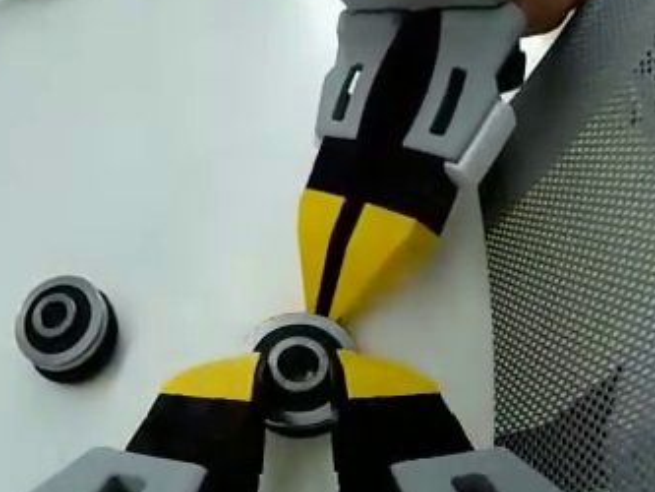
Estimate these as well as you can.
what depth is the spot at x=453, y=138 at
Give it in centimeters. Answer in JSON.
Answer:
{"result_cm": 13.0}
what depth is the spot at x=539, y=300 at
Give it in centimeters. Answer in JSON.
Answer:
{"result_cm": 17.5}
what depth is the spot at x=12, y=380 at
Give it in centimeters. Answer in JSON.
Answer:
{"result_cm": 13.3}
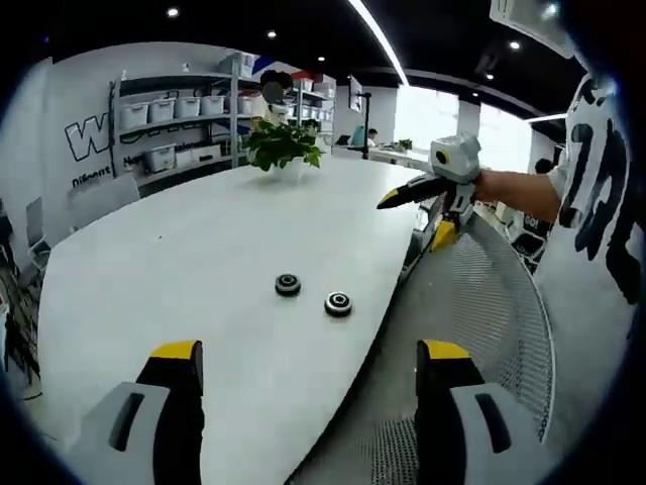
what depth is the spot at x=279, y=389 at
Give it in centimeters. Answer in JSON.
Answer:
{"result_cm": 20.7}
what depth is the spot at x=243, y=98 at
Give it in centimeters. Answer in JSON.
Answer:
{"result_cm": 224.4}
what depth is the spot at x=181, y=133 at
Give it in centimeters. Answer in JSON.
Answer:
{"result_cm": 212.4}
